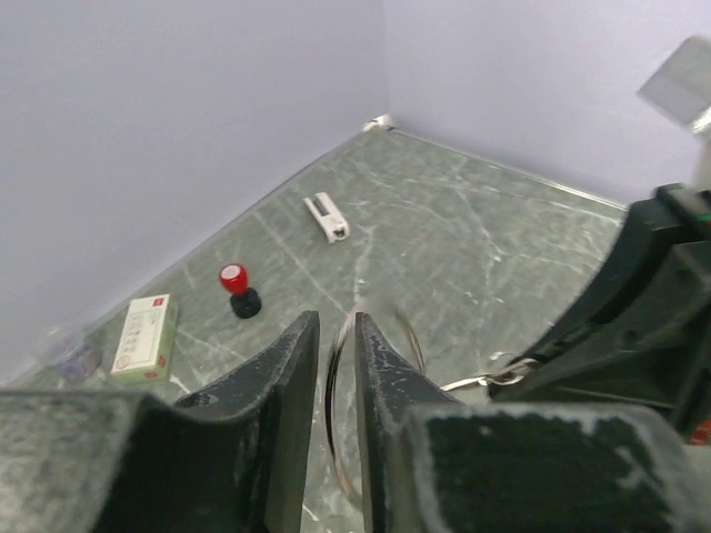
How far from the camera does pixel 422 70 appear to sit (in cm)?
81.1

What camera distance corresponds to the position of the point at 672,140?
1.986 ft

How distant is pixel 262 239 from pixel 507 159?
0.472 meters

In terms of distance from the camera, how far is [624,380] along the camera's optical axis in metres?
0.189

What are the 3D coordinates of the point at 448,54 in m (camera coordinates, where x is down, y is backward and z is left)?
(-0.376, -0.757, -0.164)

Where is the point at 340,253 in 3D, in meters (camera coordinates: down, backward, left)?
(-0.024, -0.658, 0.021)

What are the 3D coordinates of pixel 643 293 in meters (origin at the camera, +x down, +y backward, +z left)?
(0.010, -0.171, -0.115)

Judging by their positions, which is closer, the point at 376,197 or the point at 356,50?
the point at 376,197

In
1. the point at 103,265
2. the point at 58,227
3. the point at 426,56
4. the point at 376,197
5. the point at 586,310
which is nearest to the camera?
the point at 586,310

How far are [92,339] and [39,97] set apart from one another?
1.031ft

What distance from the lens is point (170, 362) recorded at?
0.559 m

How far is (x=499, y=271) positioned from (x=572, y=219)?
0.524 ft

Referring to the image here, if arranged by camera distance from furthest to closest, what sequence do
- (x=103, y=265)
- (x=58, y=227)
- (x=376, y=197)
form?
(x=376, y=197), (x=103, y=265), (x=58, y=227)

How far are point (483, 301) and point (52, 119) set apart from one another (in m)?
0.559

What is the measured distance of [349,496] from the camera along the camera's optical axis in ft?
1.369

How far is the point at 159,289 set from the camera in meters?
0.651

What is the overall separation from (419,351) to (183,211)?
42.4cm

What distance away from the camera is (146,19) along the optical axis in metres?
0.514

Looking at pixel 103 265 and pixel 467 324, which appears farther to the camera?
pixel 103 265

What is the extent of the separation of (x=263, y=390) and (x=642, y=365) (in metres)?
0.171

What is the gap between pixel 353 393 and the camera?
50.1 centimetres

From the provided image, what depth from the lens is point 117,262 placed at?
2.068 ft

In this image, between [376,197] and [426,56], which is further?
[426,56]
